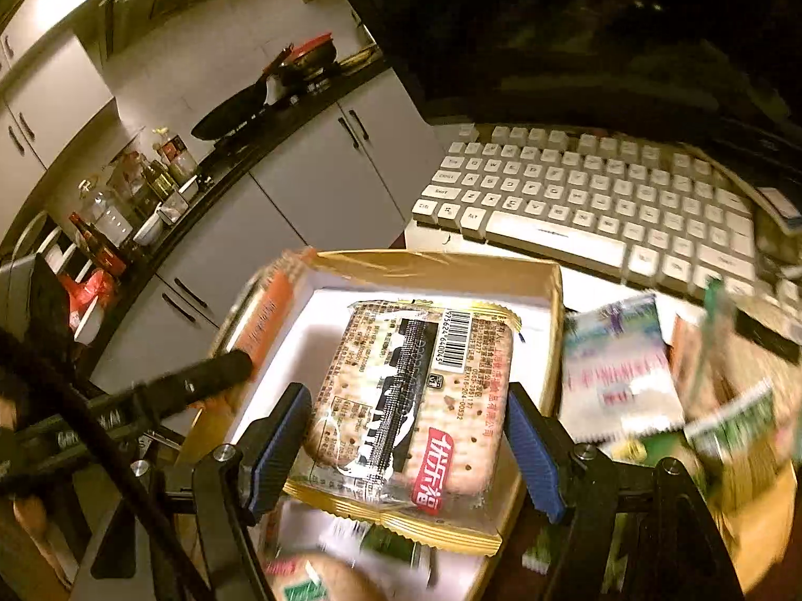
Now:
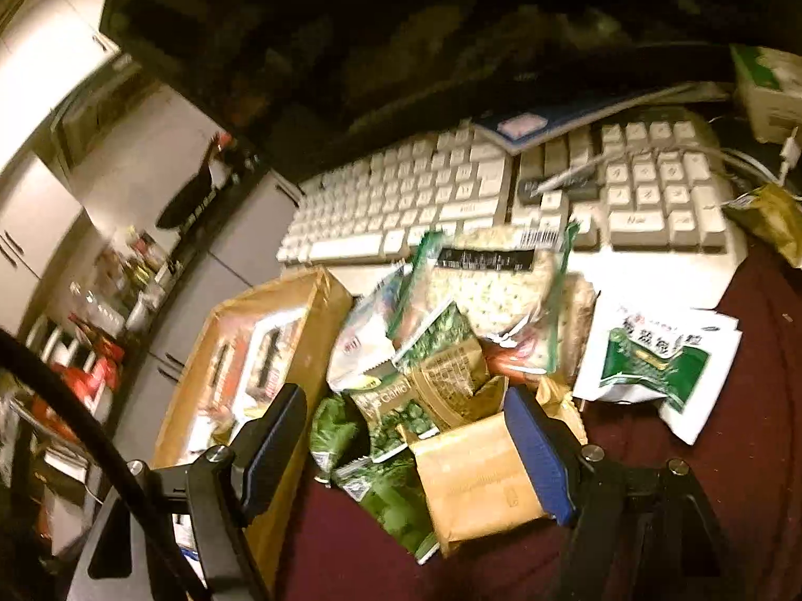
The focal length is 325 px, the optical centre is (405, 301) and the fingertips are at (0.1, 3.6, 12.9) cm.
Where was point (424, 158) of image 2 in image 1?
[661, 171]
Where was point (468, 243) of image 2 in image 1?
[753, 314]
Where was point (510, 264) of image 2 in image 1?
[786, 353]
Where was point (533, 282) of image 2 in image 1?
[800, 380]
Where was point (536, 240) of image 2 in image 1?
[799, 335]
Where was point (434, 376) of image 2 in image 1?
[752, 465]
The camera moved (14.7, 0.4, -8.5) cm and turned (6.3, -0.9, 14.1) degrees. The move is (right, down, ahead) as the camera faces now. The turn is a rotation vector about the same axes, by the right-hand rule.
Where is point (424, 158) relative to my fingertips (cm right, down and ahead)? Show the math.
Same point in image 1: (661, 171)
Lens distortion: too large to triangulate
Depth by eye ≈ 26.3 cm
Right of the camera ≈ 1.6 cm
Down from the camera ≈ -12.4 cm
Offset = (right, down, depth) - fingertips = (1.6, -12.4, 26.3) - (0.1, 3.6, 12.9) = (1.5, -16.0, 13.4) cm
Would the fingertips close on that exact spot? no
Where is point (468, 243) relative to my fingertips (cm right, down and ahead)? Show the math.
Same point in image 1: (753, 314)
Lens distortion: too large to triangulate
Depth by eye ≈ 17.8 cm
Right of the camera = (x - centre x) * depth / focal length = (468 - 405) * 17.8 / 325 = 3.5 cm
Down from the camera = (y - centre y) * depth / focal length = (243 - 301) * 17.8 / 325 = -3.2 cm
Offset = (right, down, depth) - fingertips = (3.5, -3.2, 17.8) - (0.1, 3.6, 12.9) = (3.4, -6.8, 4.9) cm
Would the fingertips close on that exact spot? no
